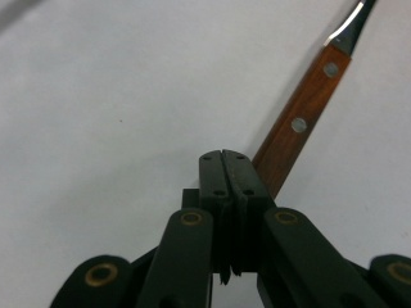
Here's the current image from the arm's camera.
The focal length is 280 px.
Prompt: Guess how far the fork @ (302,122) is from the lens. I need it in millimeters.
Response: Somewhere near 118 mm.

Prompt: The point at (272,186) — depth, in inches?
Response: 4.4 in.

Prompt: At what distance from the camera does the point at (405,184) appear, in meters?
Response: Depth: 0.125 m.

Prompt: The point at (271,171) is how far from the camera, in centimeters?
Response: Its depth is about 11.6 cm.

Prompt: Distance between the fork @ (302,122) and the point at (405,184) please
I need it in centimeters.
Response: I get 5.6 cm.

